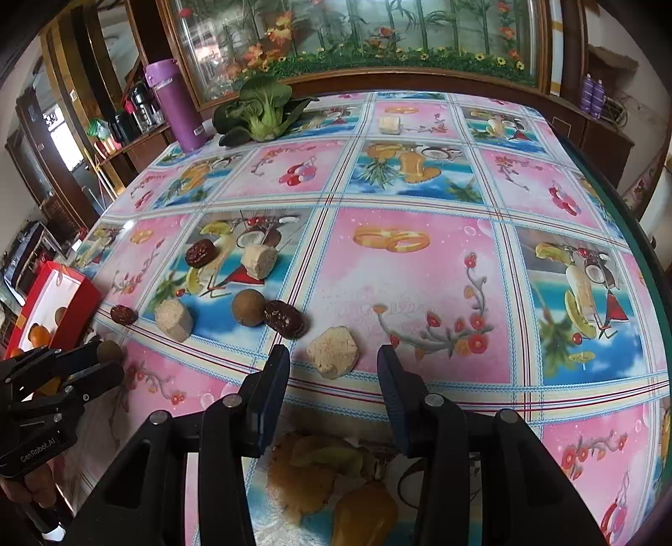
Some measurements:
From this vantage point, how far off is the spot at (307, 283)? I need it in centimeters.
16.8 cm
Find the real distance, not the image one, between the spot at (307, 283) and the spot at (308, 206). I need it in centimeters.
8.3 cm
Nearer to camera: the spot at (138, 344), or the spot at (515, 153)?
the spot at (138, 344)
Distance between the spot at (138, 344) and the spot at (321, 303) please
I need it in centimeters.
15.3 cm
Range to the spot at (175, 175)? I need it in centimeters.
35.3 cm
